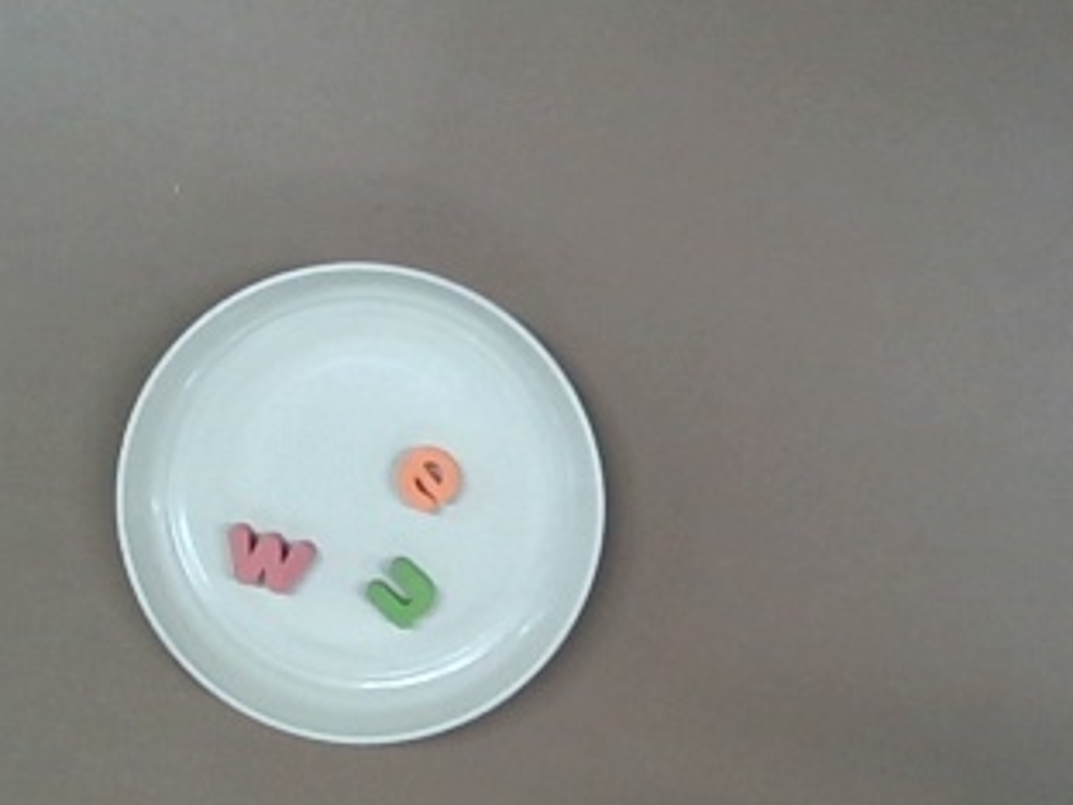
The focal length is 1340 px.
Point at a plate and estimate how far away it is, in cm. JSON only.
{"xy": [283, 414], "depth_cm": 55.7}
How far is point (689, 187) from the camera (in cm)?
54.9
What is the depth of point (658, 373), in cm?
55.8
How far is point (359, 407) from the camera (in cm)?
55.6
